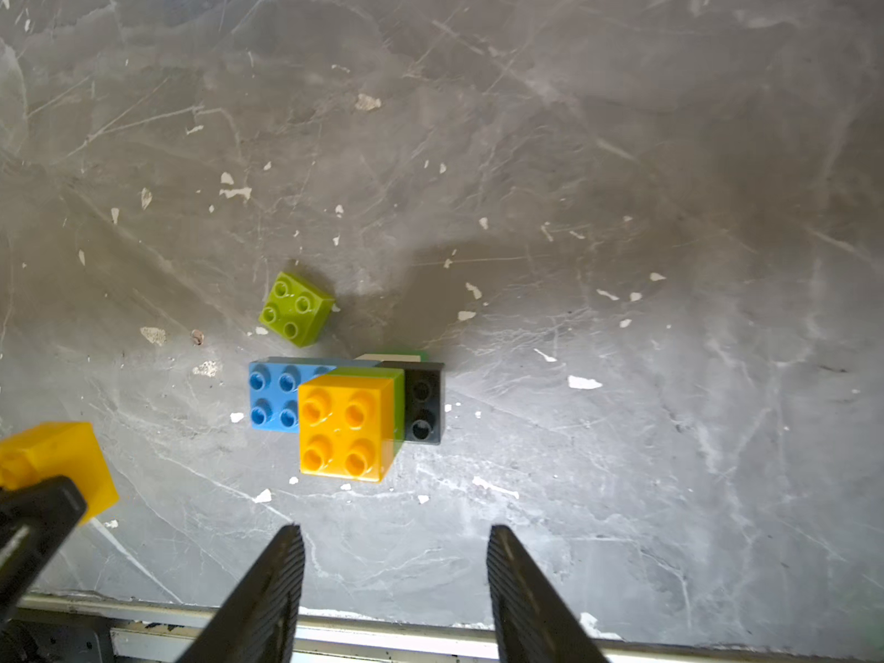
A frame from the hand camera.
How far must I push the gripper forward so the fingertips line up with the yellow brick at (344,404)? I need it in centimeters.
4.3 cm.

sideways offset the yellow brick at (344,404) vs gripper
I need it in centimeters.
Close to 1.6 cm to the left.

